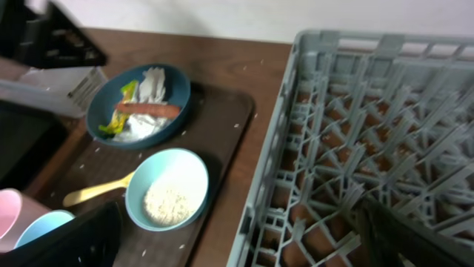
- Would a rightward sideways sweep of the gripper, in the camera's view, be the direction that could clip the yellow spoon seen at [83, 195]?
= no
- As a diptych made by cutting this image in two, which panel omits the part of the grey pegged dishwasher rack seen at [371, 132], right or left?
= left
